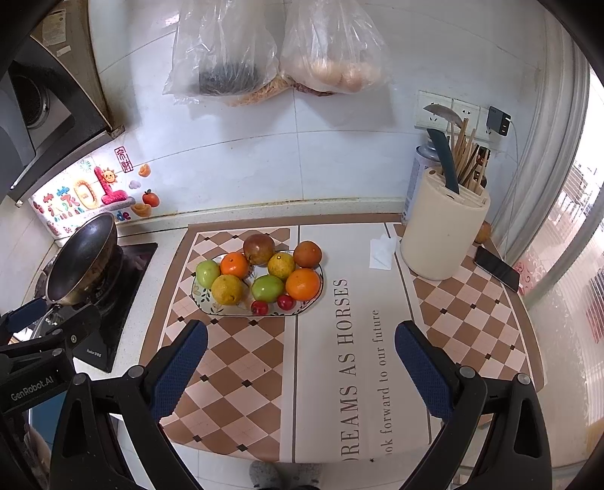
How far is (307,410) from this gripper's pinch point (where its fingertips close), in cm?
29.2

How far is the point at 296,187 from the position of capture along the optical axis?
58.0 cm

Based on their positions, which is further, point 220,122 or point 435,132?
point 220,122

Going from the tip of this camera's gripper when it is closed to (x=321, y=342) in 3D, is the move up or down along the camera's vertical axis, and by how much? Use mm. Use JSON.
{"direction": "down", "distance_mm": 120}

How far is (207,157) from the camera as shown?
0.50 metres

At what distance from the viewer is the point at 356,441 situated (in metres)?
0.28

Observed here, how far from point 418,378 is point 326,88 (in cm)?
41.1

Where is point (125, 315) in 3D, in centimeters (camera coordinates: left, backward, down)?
(44.3, -45.3, 15.1)

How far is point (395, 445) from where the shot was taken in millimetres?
262

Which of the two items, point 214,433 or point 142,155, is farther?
point 142,155

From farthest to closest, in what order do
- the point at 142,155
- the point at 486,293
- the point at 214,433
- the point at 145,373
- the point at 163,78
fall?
the point at 142,155 > the point at 486,293 > the point at 163,78 > the point at 214,433 > the point at 145,373

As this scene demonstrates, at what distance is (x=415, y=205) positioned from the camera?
1.421 feet

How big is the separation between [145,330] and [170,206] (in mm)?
368

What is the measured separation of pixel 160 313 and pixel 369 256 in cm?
50.6

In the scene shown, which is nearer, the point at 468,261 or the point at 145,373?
the point at 145,373

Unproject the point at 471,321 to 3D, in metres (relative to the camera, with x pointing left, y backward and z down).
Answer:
(-0.366, -0.386, 0.140)

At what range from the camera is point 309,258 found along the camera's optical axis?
44.5cm

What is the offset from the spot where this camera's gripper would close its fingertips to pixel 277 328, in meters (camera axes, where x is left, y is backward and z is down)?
(0.045, -0.300, 0.101)

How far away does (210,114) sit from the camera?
0.41 metres

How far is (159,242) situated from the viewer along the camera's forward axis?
0.62m

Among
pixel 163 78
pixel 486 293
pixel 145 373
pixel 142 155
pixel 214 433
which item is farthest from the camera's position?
pixel 142 155

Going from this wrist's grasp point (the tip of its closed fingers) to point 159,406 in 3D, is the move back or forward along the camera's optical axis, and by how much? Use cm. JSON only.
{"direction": "back", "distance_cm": 6.8}

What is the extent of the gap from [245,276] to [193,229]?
0.894 feet

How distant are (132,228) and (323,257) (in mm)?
649

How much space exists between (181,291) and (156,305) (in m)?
0.08

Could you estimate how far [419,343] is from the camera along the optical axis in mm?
90

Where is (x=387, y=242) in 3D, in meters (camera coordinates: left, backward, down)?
(-0.197, -0.506, -0.031)
